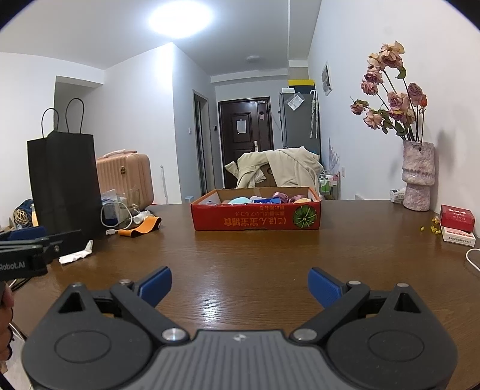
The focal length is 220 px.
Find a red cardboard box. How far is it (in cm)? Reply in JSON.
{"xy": [252, 215], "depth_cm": 54.2}
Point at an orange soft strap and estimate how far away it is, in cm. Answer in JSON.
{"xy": [152, 222], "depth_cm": 61.6}
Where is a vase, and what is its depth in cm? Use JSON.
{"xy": [419, 161], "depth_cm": 54.1}
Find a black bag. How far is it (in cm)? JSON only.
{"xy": [62, 167], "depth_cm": 42.2}
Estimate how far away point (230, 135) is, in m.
4.819
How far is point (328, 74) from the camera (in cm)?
187.5
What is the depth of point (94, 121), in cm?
292.3
